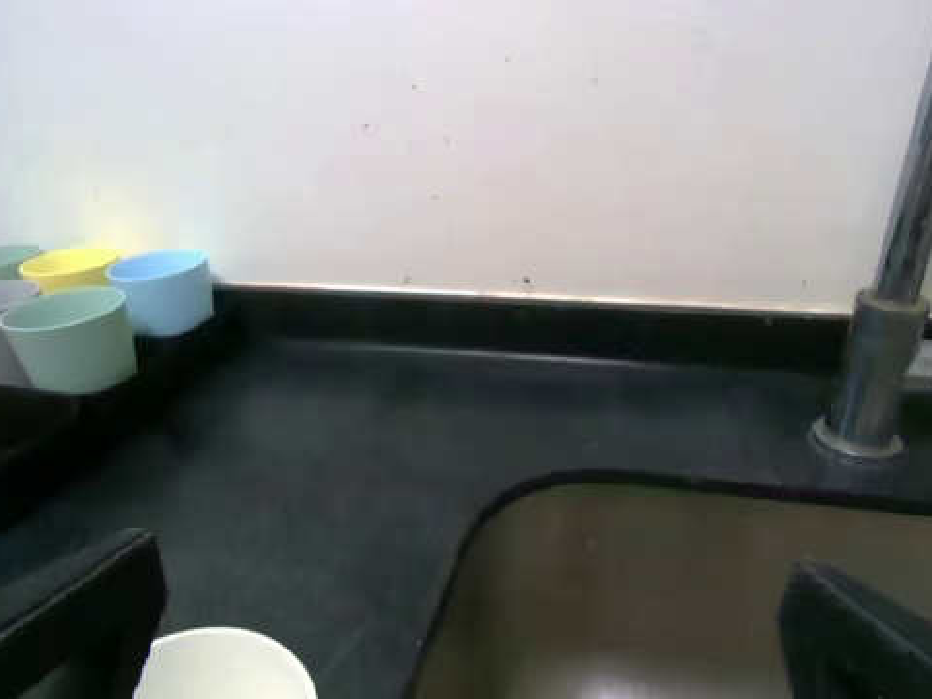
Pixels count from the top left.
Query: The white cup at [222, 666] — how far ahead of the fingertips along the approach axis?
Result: About 5.2 centimeters.
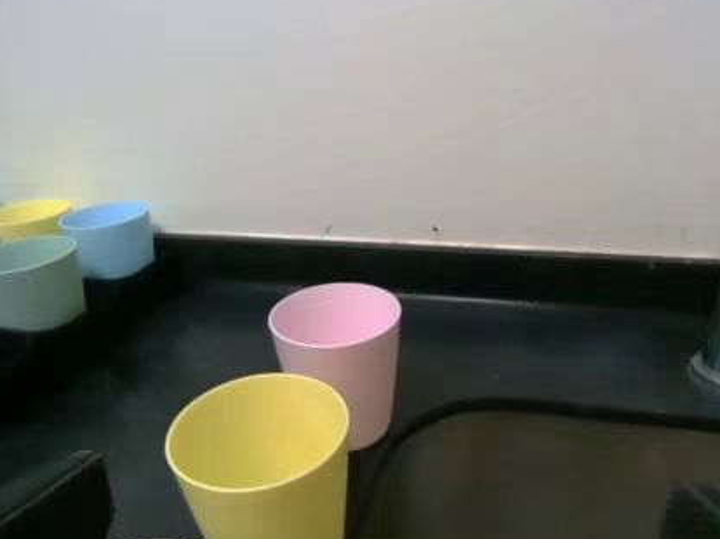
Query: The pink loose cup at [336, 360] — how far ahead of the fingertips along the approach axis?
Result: About 17.8 centimeters.
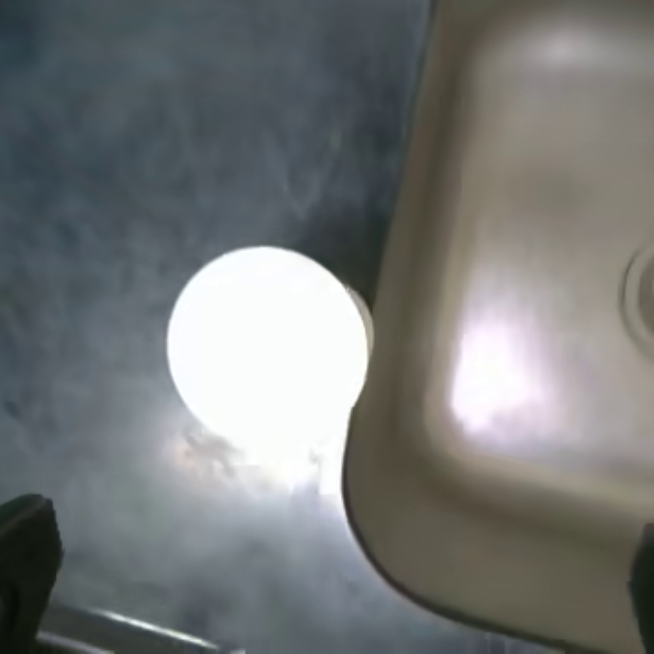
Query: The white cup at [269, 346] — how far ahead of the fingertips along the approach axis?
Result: About 12.3 centimeters.
